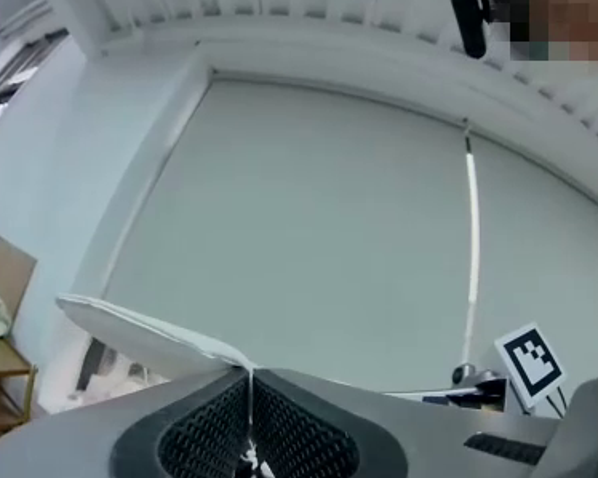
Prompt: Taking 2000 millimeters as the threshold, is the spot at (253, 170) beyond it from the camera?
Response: no

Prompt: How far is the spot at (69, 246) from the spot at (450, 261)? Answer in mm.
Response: 1737 millimeters

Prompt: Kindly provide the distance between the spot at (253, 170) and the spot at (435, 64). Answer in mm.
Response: 1196 millimeters

